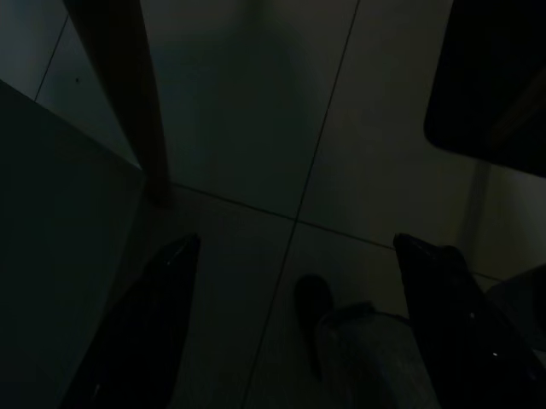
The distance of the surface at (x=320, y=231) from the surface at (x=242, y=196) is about one hundred fifty-nine millimetres.
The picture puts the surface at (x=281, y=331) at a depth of six hundred thirteen millimetres.
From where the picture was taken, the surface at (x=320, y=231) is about six hundred forty-three millimetres away.
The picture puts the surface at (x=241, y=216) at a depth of six hundred forty-two millimetres.
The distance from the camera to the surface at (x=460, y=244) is six hundred forty-five millimetres.
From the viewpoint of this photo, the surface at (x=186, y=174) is six hundred forty-eight millimetres away.
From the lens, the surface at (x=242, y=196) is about six hundred forty-seven millimetres away.
